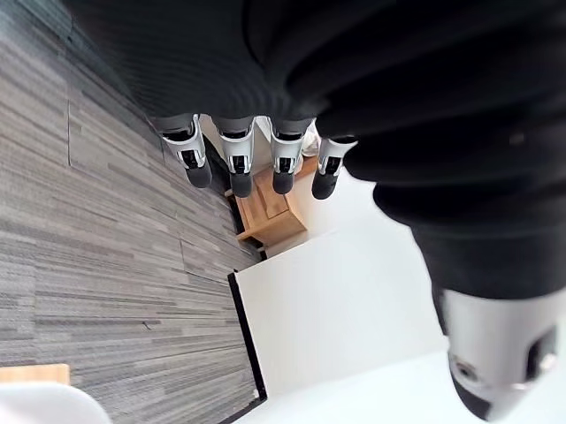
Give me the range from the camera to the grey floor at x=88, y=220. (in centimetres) approx. 77.1 centimetres
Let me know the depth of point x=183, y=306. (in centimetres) approx. 95.8 centimetres
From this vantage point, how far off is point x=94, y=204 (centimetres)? approx. 80.4 centimetres
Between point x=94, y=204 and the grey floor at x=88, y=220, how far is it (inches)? approx. 2.3 inches
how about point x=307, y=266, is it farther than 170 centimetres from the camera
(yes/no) no
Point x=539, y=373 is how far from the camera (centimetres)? approx. 7.3 centimetres
